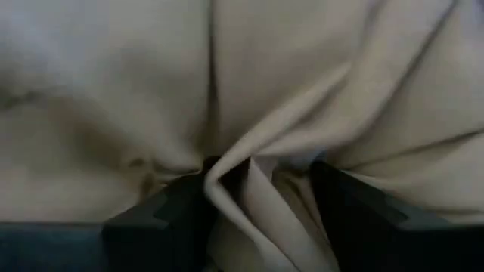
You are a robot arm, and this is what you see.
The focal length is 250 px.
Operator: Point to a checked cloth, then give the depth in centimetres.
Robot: not in view
Operator: With depth held fixed, what translation aligns the gripper with the khaki cloth at <249, 91>?
Robot: left by 0.7 cm, then up by 3.8 cm
